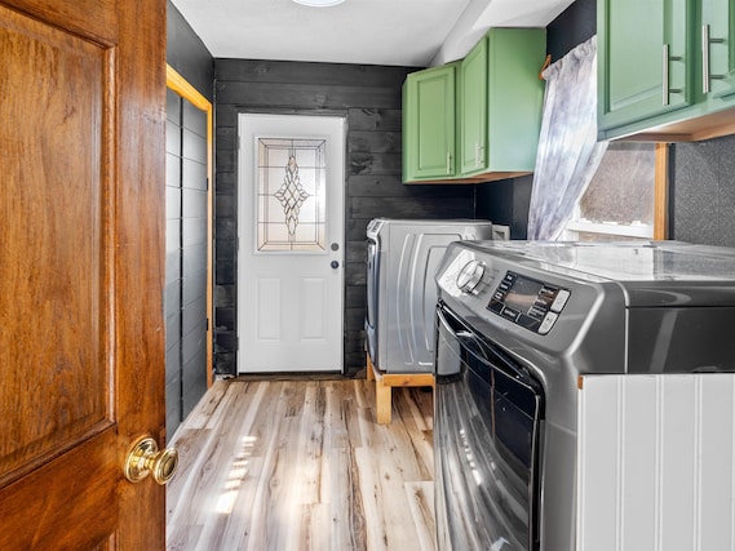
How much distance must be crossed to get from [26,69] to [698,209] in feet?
5.92

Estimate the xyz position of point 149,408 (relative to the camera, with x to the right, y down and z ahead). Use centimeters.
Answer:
(-33, 20, 86)

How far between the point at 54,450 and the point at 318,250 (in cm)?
364

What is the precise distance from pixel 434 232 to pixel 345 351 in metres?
1.45

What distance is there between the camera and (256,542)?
2049 millimetres

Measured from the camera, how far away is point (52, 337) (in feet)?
2.15

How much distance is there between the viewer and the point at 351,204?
13.9 feet

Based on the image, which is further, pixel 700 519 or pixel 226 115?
pixel 226 115

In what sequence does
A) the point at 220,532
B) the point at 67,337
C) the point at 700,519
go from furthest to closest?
the point at 220,532 → the point at 700,519 → the point at 67,337

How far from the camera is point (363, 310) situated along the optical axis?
4.31m

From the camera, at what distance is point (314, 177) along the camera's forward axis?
13.9ft

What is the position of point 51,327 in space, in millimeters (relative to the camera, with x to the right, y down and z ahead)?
(-368, 60, 652)

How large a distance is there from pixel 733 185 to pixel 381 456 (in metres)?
1.95

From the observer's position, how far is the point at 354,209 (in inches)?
167

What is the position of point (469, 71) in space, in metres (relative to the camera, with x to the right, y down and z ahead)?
(0.59, -1.18, 3.30)

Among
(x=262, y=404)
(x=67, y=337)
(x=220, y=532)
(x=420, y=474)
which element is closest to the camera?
(x=67, y=337)

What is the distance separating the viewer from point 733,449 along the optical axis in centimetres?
81

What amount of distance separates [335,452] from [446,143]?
2.05 metres

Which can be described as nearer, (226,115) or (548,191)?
(548,191)

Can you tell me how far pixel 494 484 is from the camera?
3.36 feet

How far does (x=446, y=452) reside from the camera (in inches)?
55.3

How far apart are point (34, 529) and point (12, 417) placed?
0.13 meters

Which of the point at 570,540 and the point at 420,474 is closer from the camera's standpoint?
the point at 570,540
